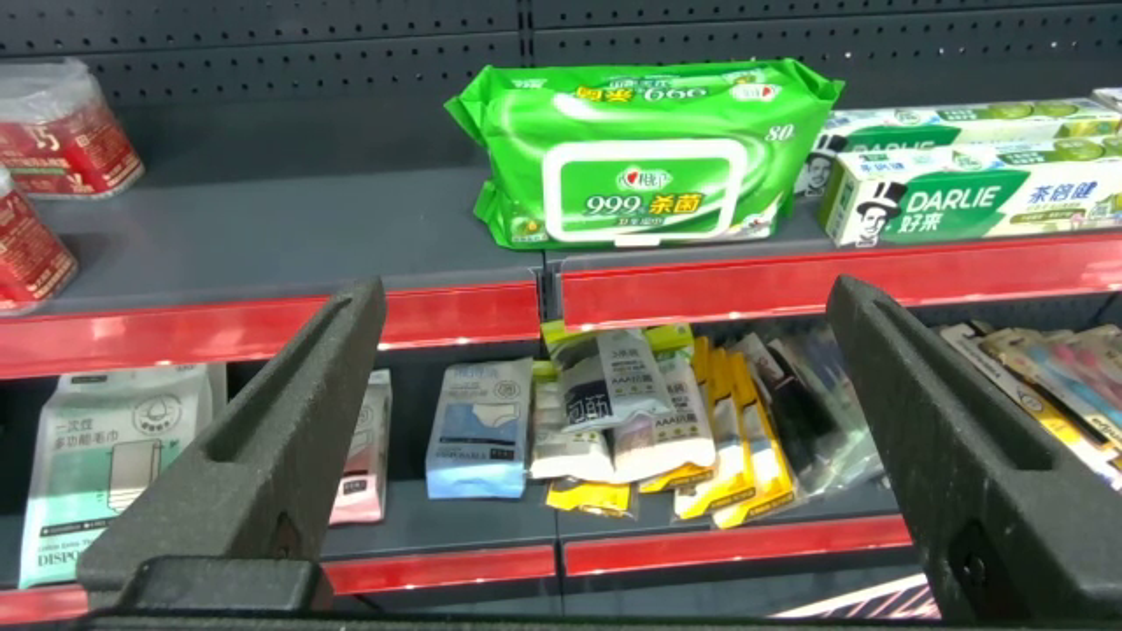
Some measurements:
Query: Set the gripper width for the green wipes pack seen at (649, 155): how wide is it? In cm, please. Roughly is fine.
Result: 9 cm
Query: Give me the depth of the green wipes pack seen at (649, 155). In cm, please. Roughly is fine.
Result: 27 cm
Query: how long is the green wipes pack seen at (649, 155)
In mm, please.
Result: 153 mm
